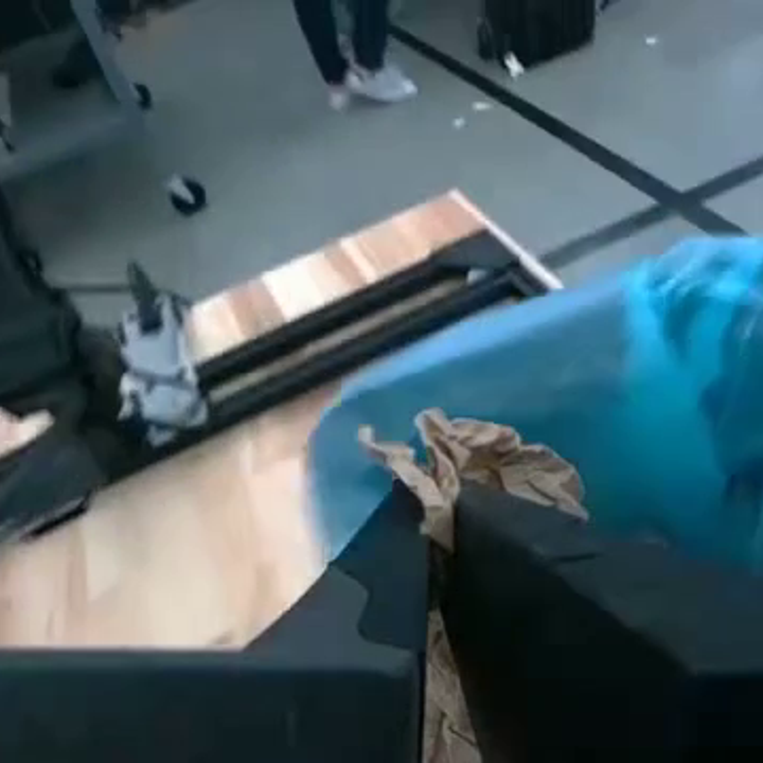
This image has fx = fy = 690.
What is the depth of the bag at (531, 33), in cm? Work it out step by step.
Physical size ~ 45.2 cm
Endpoints: (477, 33), (592, 33)
Apparent size = 592 - 477 = 115 px
Depth = focal length * physical size / apparent size = 690 * 45.2 / 115 = 271.2 cm
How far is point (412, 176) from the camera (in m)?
2.276
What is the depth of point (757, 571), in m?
0.251
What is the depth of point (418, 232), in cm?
69.3
